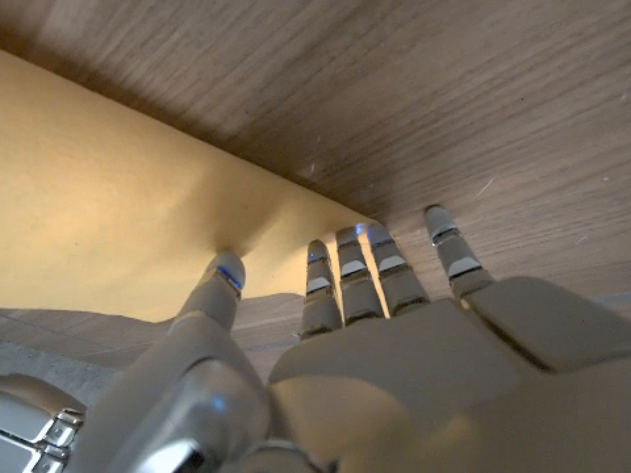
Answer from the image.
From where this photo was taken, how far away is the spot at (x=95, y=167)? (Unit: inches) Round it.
4

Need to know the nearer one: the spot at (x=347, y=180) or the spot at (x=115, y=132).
spot at (x=115, y=132)

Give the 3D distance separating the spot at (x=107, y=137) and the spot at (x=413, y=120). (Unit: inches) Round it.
4

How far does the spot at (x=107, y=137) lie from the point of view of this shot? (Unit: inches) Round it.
4

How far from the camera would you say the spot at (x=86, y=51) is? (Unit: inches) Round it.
4

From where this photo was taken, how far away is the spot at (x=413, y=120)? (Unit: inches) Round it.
4

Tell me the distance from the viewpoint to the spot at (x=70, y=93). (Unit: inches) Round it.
4

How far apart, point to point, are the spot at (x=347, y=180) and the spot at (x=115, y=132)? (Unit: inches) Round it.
4

